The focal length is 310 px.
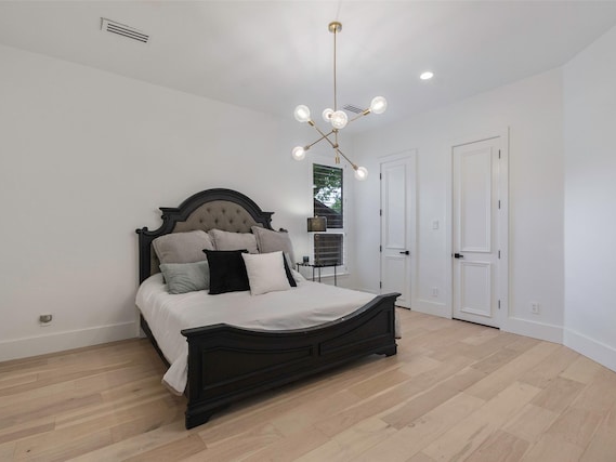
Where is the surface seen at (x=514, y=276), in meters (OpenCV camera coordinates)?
(2.33, 0.51, 3.53)

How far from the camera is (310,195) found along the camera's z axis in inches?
193

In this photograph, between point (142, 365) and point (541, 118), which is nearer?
point (142, 365)

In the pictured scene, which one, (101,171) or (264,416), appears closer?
(264,416)

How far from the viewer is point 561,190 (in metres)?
3.19

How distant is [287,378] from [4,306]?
2.68 metres

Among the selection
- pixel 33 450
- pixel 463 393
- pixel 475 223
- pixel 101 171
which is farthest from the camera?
pixel 475 223

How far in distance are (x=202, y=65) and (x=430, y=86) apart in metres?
2.51

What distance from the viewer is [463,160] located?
400 centimetres

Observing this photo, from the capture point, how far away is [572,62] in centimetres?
304

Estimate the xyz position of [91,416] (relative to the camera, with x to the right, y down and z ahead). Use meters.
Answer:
(-1.36, 1.16, 1.95)

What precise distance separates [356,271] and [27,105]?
15.4ft

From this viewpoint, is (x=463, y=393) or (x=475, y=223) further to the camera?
(x=475, y=223)

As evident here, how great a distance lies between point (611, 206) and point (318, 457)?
3.04 metres

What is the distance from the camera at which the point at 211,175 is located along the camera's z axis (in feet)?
13.1

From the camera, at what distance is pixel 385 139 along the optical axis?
4.97 m

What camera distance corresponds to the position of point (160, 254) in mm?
3309

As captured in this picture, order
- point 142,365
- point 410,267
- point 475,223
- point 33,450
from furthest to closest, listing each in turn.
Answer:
1. point 410,267
2. point 475,223
3. point 142,365
4. point 33,450

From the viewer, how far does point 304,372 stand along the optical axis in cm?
233

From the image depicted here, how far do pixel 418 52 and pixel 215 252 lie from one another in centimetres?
270

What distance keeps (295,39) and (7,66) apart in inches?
104

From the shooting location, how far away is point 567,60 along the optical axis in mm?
3055

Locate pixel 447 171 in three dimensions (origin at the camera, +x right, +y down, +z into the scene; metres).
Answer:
(1.85, -0.79, 4.14)
